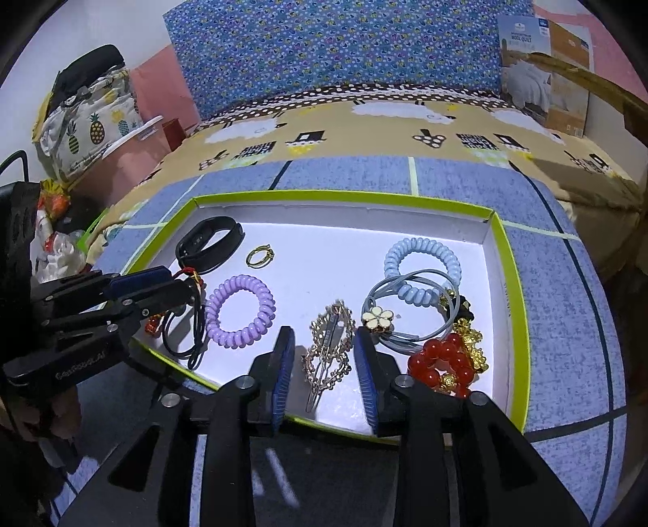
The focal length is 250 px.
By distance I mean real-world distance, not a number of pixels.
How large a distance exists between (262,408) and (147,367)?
0.450 ft

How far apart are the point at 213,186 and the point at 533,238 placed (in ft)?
1.247

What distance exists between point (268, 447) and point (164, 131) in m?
1.389

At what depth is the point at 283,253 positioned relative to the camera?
7.60 inches

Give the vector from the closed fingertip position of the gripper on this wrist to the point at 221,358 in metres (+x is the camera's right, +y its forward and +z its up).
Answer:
(-0.064, 0.012, -0.018)

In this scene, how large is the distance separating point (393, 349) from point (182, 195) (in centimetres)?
35.2

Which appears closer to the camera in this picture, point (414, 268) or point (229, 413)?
point (229, 413)

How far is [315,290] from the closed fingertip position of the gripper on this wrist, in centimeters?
4.4

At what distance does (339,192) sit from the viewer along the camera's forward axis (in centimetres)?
18.3

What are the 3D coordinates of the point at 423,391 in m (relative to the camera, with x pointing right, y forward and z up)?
(0.033, 0.070, -0.039)

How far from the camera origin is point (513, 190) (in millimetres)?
201

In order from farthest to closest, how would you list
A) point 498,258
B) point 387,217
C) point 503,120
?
point 503,120, point 387,217, point 498,258

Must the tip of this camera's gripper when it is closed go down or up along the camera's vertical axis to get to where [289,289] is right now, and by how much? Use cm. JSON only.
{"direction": "up", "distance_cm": 2.5}

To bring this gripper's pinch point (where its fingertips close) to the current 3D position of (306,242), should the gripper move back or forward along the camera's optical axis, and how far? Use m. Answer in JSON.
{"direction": "forward", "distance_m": 0.067}

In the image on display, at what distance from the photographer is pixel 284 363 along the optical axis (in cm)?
9.4

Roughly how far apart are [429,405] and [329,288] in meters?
0.108

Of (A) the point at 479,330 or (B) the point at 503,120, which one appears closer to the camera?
(A) the point at 479,330

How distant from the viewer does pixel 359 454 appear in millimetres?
95

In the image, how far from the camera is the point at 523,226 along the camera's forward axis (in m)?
0.168

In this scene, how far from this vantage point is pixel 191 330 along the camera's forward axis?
0.519ft

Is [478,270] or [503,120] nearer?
[478,270]

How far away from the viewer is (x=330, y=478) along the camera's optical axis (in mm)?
89

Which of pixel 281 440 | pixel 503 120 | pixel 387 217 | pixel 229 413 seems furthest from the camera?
pixel 503 120

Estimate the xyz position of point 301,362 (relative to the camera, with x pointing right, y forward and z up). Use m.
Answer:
(-0.011, 0.133, -0.050)

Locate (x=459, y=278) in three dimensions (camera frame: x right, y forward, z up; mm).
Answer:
(89, 144, -4)

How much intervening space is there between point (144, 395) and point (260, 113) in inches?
43.09

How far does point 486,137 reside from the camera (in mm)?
470
